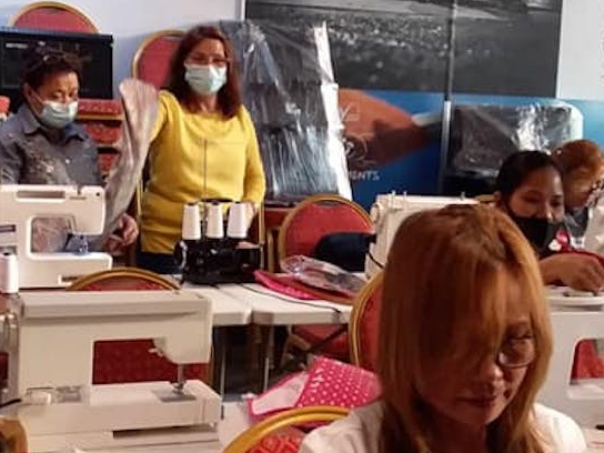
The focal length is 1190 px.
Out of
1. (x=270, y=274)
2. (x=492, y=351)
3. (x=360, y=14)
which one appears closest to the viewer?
(x=492, y=351)

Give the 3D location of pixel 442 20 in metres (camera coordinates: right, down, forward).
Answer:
(0.77, -1.14, 6.49)

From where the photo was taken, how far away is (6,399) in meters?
2.18

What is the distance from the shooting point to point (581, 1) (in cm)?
677

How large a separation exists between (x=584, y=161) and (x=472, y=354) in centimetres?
358

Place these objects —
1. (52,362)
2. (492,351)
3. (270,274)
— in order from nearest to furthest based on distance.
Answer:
1. (492,351)
2. (52,362)
3. (270,274)

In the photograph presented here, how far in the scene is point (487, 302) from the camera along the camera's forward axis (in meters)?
1.36

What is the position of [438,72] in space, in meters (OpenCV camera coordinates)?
(0.75, -0.85, 6.52)

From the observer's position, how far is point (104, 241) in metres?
3.59

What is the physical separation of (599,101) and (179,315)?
524cm

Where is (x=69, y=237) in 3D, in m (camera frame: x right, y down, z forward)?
(-0.62, 0.03, 3.22)

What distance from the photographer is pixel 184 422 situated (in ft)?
7.13

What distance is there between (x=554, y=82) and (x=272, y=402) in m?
4.93

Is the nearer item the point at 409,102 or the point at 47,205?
the point at 47,205

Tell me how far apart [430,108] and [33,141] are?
130 inches

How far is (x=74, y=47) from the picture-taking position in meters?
5.28

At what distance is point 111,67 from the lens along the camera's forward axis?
542 centimetres

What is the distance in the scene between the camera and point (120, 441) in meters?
2.12

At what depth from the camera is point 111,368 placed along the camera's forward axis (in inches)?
104

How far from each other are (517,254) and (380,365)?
0.21 m

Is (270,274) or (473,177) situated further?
(473,177)

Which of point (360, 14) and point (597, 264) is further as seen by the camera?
point (360, 14)

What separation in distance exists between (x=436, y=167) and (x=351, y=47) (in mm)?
859
